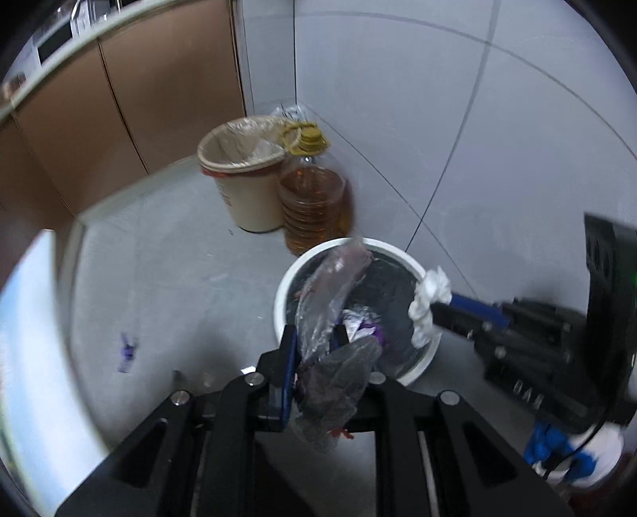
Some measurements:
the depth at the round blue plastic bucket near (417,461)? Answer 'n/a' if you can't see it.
n/a
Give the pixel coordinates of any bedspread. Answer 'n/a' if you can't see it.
n/a
Check whether the camera can see a white trash bin.
Yes.
Compute the depth of the beige lined bucket near (247,179) in camera coordinates. Answer 'n/a' if you can't see it.
52.0 cm.
